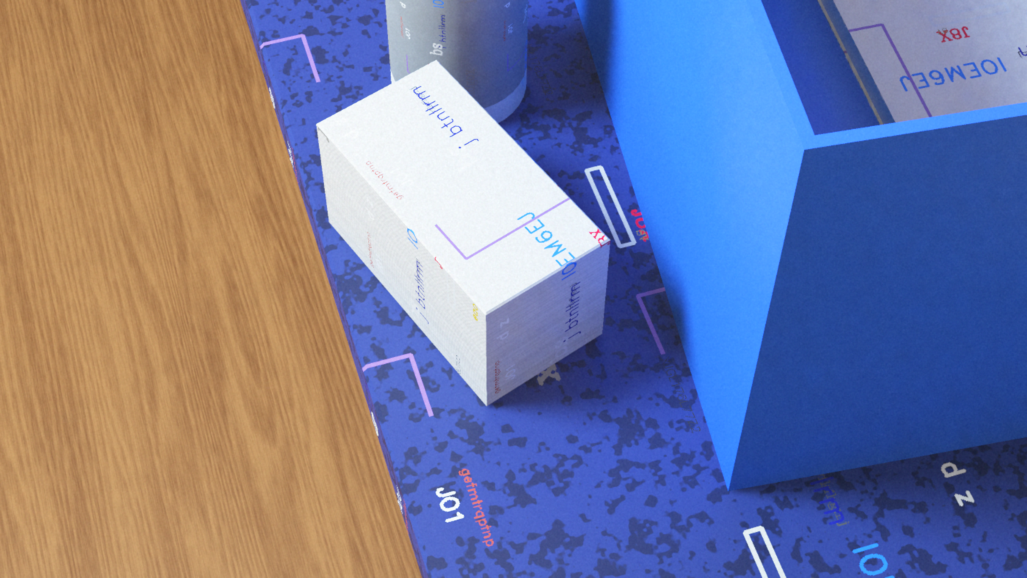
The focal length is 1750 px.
**Which one is deeper in the image, the box @ x=464, y=230 or the spot at pixel x=756, y=67?**
The box @ x=464, y=230.

**In this picture, how far from the camera is the spot at pixel x=454, y=181?**
72.7 cm.

**From this vantage point, how far off is the spot at pixel x=826, y=89?**
84.7 cm.

**Roughly how far is the spot at pixel x=426, y=143 from the box @ x=464, y=230 in the actual scene?**
4.9 cm.

**i need the depth for the spot at pixel x=671, y=97**
70.9 cm.

**depth check: the spot at pixel x=426, y=143 vs the spot at pixel x=788, y=64, which is farther**
The spot at pixel x=788, y=64.

